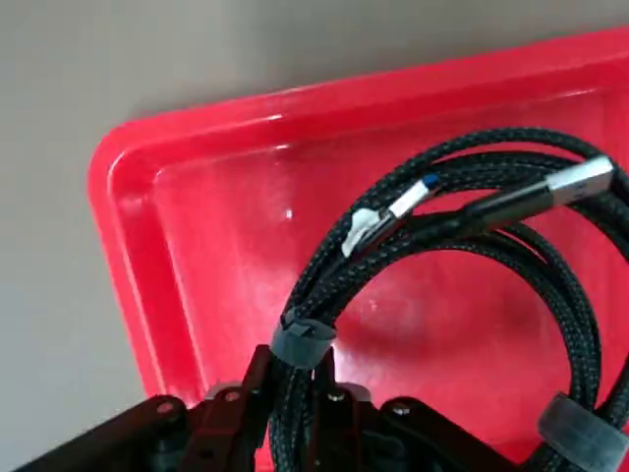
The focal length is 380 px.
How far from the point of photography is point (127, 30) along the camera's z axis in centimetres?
21.3

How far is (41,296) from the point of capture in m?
0.247

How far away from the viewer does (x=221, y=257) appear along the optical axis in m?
0.235

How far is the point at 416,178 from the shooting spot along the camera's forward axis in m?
0.126

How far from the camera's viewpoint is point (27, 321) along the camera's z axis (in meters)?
0.251

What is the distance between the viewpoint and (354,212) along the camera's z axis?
12.8 cm

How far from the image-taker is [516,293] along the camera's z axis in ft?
0.767

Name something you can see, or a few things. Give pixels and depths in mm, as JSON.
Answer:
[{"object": "larger coil", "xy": [314, 286], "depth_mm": 134}]

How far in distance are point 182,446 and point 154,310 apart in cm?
15.8

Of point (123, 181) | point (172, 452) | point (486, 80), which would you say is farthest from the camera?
point (123, 181)

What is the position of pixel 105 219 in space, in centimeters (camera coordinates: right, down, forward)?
(-11.4, -1.2, 20.6)

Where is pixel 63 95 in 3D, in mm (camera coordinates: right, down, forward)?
(-148, -85, 221)

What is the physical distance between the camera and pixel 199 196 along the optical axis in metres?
0.229

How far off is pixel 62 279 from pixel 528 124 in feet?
0.984

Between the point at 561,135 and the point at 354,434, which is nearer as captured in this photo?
the point at 354,434

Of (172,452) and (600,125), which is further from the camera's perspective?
(600,125)

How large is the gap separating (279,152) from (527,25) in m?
0.152

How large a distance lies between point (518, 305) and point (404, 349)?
76 mm
